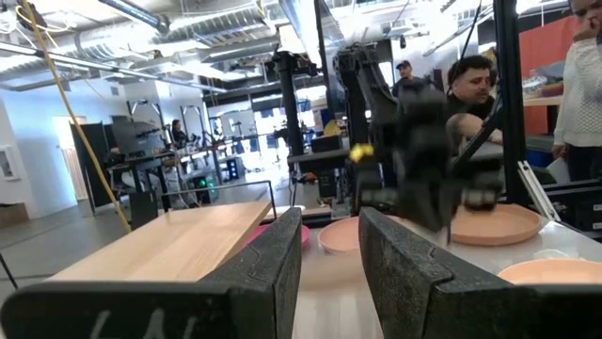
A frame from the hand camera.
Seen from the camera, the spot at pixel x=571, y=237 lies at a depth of 51.3 cm.
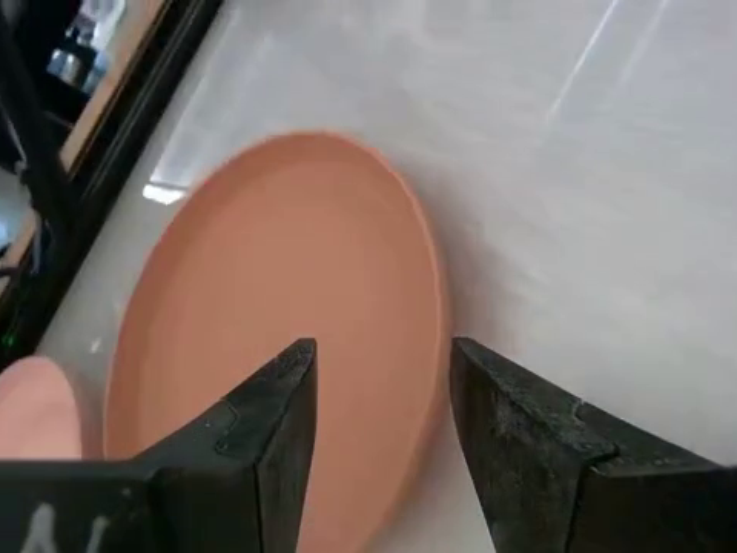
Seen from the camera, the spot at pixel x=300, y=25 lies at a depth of 25.2 cm.
